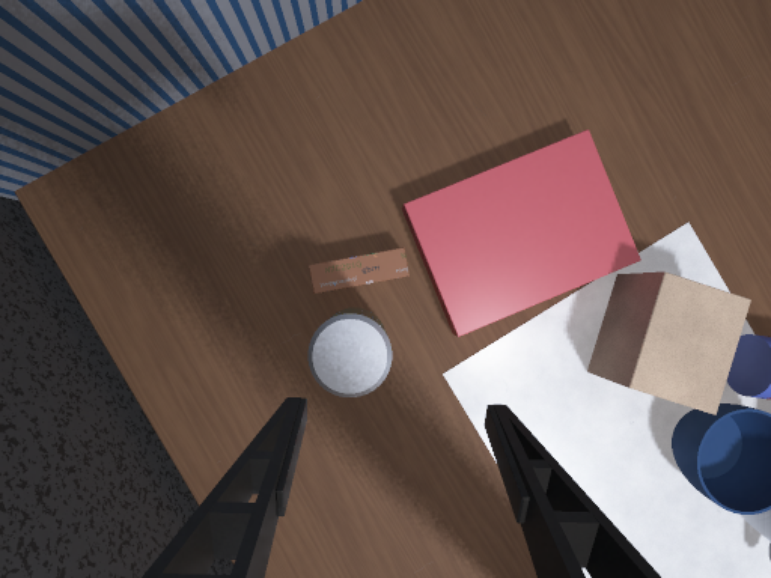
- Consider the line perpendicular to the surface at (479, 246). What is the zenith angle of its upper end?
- 0°
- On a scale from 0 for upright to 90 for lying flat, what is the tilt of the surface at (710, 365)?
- 90°
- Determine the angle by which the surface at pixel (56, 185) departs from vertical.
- 90°
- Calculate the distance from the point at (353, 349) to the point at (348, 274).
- 11 centimeters
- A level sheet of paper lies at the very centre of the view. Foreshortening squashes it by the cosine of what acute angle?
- 2°
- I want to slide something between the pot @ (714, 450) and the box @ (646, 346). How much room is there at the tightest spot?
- 2 centimeters
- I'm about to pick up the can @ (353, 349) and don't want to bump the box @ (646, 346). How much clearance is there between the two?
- 22 centimeters
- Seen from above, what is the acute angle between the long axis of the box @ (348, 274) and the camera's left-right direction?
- 11°
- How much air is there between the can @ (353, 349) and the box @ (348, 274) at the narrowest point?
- 2 centimeters
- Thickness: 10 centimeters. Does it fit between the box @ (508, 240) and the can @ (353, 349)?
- no
